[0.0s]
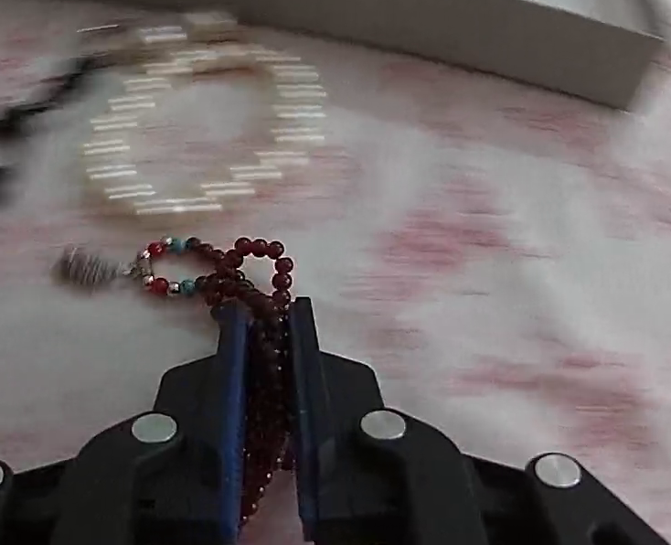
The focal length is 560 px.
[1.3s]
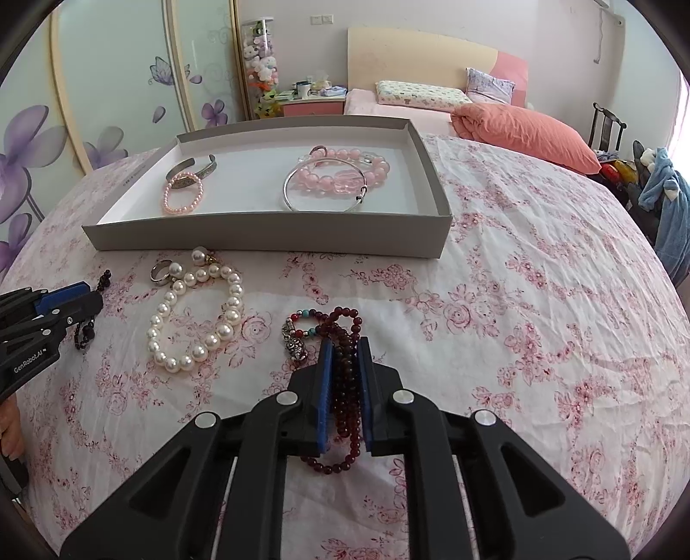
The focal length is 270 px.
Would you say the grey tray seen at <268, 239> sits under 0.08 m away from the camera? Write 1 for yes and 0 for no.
0
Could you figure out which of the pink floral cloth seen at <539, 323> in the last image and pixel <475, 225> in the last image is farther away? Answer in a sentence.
I think pixel <475, 225> in the last image.
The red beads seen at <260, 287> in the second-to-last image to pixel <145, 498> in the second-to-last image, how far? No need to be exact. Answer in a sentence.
They're about 0.08 m apart.
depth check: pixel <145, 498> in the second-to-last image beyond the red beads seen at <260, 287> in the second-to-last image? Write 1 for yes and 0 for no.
0
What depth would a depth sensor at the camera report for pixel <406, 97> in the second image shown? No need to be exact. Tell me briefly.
About 1.36 m from the camera.
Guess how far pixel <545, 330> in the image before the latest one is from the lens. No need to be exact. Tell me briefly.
Close to 0.14 m.
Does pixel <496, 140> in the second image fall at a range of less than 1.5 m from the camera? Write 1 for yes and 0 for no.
1
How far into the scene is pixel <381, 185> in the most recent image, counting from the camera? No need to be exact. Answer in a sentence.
Pixel <381, 185> in the most recent image sits about 0.22 m away.
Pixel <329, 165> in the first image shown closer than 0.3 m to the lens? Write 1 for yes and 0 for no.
1
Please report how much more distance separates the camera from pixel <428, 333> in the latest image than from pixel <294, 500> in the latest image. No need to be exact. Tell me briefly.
About 0.05 m.
